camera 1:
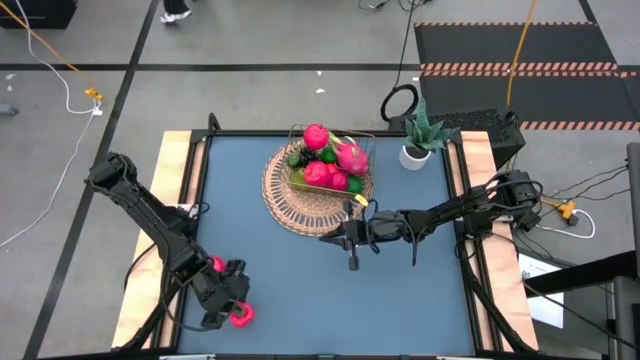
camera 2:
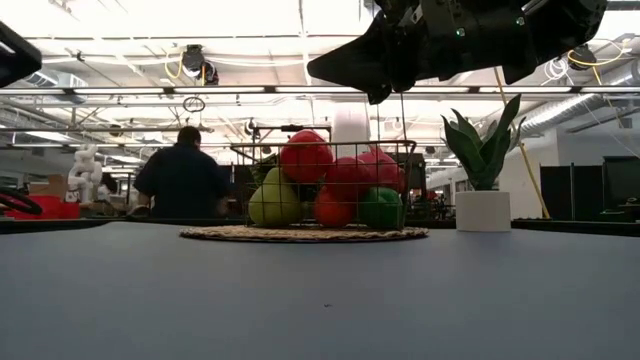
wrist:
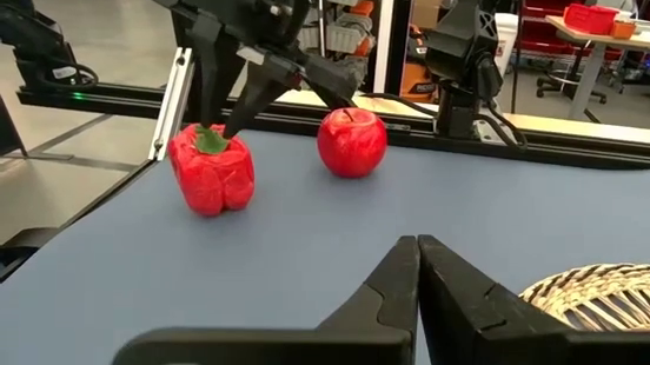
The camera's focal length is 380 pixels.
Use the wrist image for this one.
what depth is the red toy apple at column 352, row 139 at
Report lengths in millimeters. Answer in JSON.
{"value_mm": 413}

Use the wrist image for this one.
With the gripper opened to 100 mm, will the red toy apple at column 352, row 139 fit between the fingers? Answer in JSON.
{"value": true}

